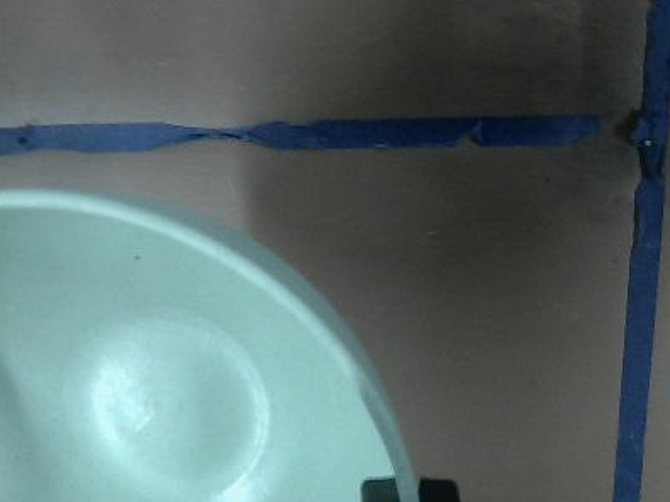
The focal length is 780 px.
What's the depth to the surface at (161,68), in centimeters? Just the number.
31.2

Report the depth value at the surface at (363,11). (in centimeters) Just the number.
29.5

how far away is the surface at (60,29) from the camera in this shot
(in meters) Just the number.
0.314

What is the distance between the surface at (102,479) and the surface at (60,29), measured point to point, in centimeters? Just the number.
18.9

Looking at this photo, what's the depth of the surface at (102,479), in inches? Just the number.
8.1

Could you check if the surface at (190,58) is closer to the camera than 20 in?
yes

